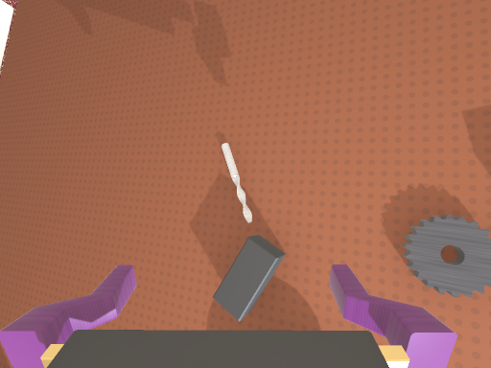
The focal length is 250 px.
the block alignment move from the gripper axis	right: 9 mm; down: 47 mm
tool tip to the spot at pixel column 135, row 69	313 mm
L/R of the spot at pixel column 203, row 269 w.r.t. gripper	left
